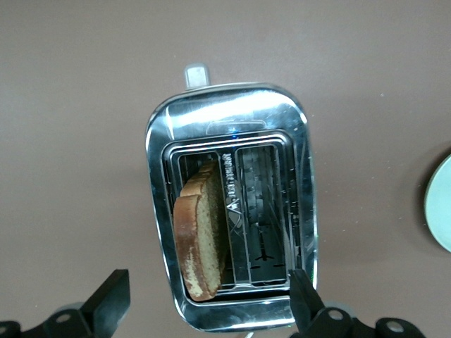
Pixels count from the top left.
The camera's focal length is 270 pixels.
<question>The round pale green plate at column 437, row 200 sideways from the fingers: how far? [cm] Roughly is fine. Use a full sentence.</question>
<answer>Compared with the fingertips, the round pale green plate at column 437, row 200 sits off to the side by 34 cm right.</answer>
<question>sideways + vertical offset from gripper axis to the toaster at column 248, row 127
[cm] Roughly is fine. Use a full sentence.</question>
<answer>To line the gripper up with the toaster at column 248, row 127 in its own frame, it should move 3 cm right and 9 cm up.</answer>
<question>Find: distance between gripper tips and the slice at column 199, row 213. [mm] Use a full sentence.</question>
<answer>The slice at column 199, row 213 sits 73 mm from the gripper's fingertips.</answer>
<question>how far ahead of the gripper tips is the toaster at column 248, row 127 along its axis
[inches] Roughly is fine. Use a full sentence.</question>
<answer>The approach depth from the fingertips to the toaster at column 248, row 127 is about 3 in.</answer>
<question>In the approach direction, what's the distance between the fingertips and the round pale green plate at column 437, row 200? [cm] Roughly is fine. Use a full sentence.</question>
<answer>The forward offset of the round pale green plate at column 437, row 200 from the gripper's fingertips along the approach axis is 26 cm.</answer>
